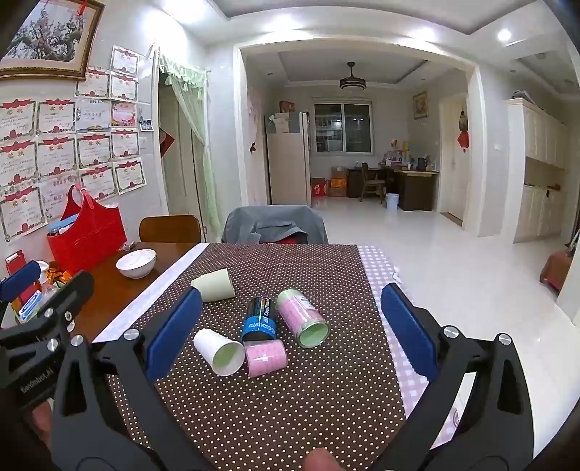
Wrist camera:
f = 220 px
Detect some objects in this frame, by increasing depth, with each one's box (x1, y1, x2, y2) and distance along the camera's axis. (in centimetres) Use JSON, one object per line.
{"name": "pink tape roll", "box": [244, 340, 287, 378], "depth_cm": 31.6}
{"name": "white paper cup", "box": [194, 329, 245, 376], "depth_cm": 34.4}
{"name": "blue and black can", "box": [242, 296, 277, 341], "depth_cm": 38.1}
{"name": "white paper cup", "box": [191, 268, 236, 302], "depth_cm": 52.0}
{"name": "white bowl", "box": [116, 249, 156, 279], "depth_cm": 69.3}
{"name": "brown wooden chair", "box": [139, 214, 202, 243], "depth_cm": 106.5}
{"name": "gray jacket", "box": [222, 205, 328, 244], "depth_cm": 110.6}
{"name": "green curtain", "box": [159, 51, 221, 238], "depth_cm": 168.8}
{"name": "framed picture", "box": [413, 92, 428, 120], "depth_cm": 354.1}
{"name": "white trash bin", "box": [386, 193, 399, 212], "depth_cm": 362.9}
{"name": "refrigerator", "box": [265, 112, 311, 206], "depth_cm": 374.8}
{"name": "brown wooden chair", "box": [359, 162, 385, 204], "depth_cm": 437.7}

